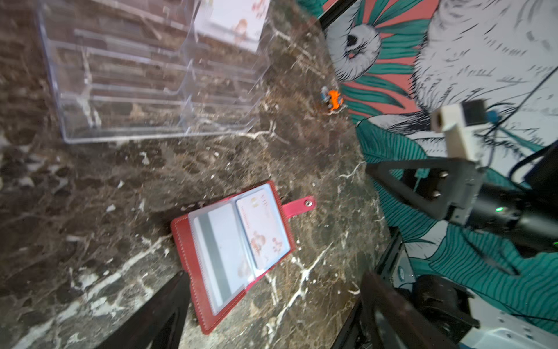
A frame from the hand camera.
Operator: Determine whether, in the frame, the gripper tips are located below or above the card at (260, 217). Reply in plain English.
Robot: In the frame, the gripper tips are below the card at (260, 217).
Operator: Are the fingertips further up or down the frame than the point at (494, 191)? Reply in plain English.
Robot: The fingertips are further down in the frame.
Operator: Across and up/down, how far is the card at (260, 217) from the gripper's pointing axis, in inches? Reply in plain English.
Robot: The alignment correction needed for the card at (260, 217) in the gripper's frame is 0.7 in to the left and 3.4 in down.
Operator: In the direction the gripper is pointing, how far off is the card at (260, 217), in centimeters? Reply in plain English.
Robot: The remaining forward travel before the fingers are even with the card at (260, 217) is 14.6 cm.
